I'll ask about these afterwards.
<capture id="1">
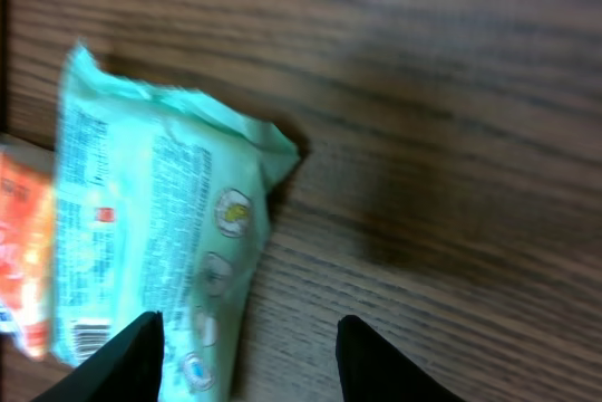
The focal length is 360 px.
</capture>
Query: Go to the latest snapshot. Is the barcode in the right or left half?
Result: Left.
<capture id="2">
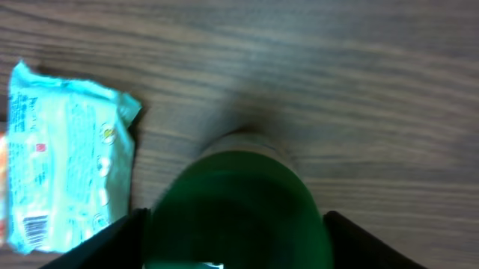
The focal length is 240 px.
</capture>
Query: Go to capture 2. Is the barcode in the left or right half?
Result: Left.
